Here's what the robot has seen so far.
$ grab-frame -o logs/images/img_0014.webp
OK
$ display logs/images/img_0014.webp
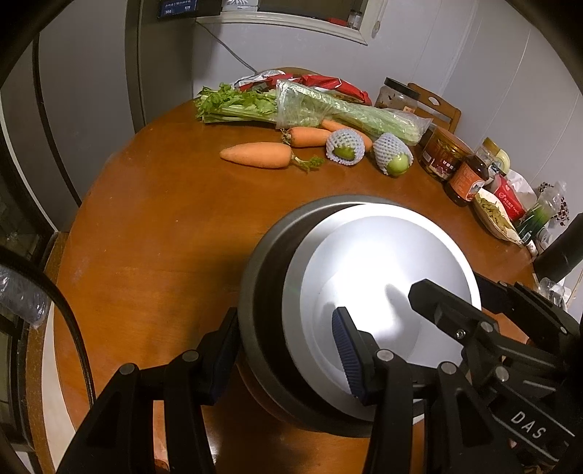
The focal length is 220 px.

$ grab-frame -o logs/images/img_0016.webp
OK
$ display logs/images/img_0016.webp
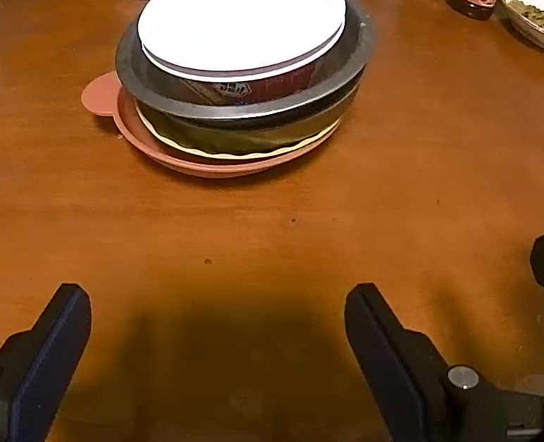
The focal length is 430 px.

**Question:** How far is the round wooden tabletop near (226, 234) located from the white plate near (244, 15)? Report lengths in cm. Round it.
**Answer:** 11

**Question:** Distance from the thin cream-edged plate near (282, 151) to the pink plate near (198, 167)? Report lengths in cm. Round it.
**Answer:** 5

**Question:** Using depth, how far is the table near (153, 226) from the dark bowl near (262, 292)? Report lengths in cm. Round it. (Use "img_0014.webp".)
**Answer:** 15

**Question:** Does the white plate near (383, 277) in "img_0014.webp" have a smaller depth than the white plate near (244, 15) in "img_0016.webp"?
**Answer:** Yes

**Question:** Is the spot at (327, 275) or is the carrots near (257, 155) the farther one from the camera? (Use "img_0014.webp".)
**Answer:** carrots near (257, 155)

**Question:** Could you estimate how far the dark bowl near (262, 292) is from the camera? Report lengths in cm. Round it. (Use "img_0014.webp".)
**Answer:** 11

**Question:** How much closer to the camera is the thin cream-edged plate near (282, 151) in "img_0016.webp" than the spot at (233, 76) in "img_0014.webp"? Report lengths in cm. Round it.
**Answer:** 68

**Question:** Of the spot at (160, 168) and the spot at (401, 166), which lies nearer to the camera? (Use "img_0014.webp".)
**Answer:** spot at (160, 168)

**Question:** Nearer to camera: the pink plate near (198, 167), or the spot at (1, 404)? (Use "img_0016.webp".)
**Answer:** spot at (1, 404)

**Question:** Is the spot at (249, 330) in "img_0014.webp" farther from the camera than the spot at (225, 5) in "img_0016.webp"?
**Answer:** No

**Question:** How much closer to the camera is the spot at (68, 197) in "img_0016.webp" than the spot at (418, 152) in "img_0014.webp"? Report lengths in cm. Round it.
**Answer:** 20

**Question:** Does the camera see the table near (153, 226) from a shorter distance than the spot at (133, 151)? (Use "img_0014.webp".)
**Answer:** Yes

